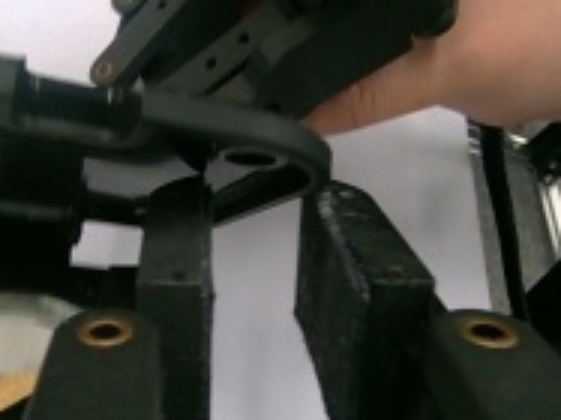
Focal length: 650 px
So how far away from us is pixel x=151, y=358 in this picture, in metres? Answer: I'd say 0.067 m.
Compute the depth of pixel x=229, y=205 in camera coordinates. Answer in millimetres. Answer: Roughly 125 mm.
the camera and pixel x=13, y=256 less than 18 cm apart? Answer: yes
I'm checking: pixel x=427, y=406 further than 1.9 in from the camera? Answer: yes
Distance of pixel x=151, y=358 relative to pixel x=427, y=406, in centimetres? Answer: About 3.4 cm apart.
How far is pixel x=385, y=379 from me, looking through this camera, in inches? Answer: Approximately 3.3 in.
